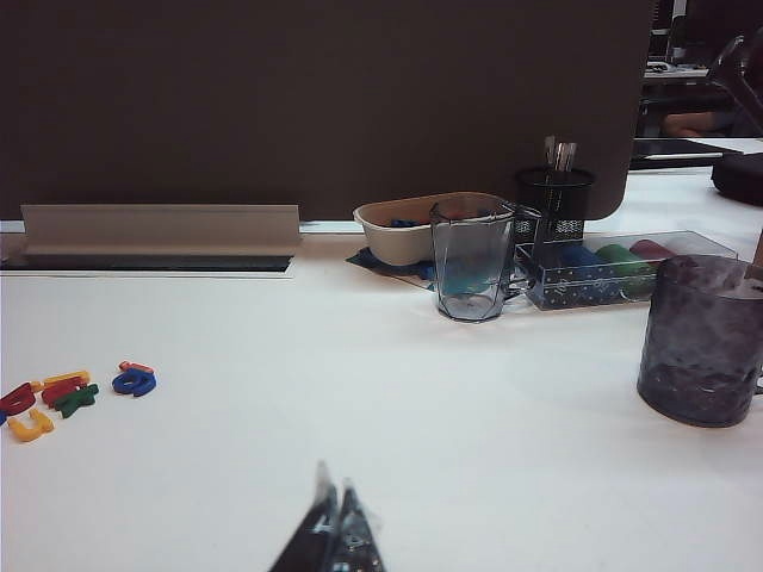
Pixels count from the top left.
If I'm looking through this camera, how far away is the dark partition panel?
Approximately 665 millimetres.
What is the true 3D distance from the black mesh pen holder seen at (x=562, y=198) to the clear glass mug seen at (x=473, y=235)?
Approximately 191 millimetres.
